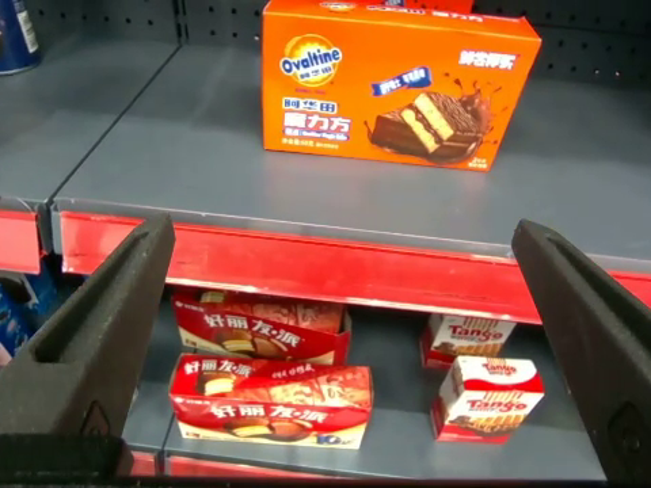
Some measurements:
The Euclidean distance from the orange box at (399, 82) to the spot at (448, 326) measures 0.396 m.
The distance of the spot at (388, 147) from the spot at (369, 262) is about 0.103 m.
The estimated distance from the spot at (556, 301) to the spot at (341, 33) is 0.241 m.
